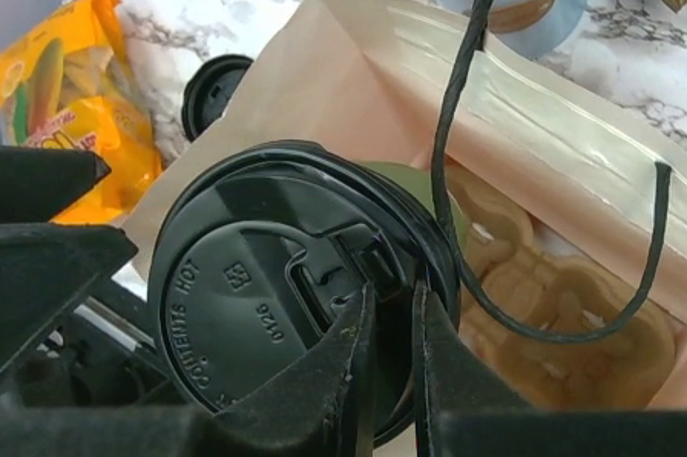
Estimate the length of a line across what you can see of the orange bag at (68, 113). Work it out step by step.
Physical size ≈ 11.9 cm
Opposite edges: (2, 131), (132, 97)
Size in pixels = √((132 - 2)² + (131 - 97)²) = 134 px
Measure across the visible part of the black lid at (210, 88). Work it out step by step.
Physical size ≈ 7.8 cm
Opposite edges: (185, 132), (231, 53)
Size in pixels = √((231 - 185)² + (132 - 53)²) = 91 px
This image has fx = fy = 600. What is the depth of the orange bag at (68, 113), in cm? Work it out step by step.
Depth = focal length · physical size / size in pixels = 600 · 11.9 / 134 = 53.3 cm
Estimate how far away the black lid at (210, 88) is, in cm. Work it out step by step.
Depth = focal length · physical size / size in pixels = 600 · 7.8 / 91 = 51.4 cm
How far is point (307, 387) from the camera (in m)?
0.087
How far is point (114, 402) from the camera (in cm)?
49.9
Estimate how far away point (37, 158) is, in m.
0.243
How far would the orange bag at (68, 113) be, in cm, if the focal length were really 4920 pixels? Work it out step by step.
Depth = focal length · physical size / size in pixels = 4920 · 11.9 / 134 = 436.9 cm
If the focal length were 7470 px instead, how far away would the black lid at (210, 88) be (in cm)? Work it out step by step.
Depth = focal length · physical size / size in pixels = 7470 · 7.8 / 91 = 640.3 cm
